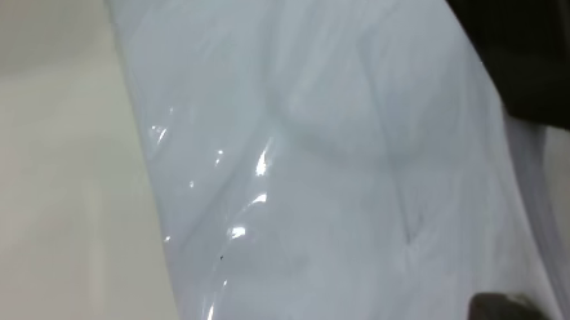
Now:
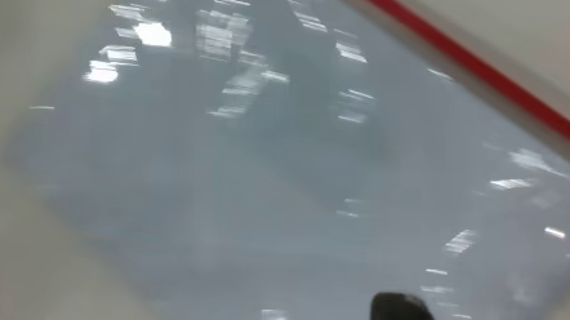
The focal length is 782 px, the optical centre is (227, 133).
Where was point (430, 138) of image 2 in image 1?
out of view
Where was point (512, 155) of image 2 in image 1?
out of view
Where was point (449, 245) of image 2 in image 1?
out of view
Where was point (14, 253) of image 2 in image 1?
[98, 277]
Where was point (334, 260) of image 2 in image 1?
out of view
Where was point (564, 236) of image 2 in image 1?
out of view
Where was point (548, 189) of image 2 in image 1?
out of view
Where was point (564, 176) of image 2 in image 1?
out of view
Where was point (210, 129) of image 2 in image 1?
[436, 193]
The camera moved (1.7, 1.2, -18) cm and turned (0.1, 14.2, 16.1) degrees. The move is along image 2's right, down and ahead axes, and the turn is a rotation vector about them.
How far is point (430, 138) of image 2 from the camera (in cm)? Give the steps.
Same point in image 1: out of view, so can't triangulate
Estimated depth ~ 42.5 cm
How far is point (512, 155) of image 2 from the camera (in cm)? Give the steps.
Same point in image 1: out of view, so can't triangulate
Estimated depth ~ 41.0 cm
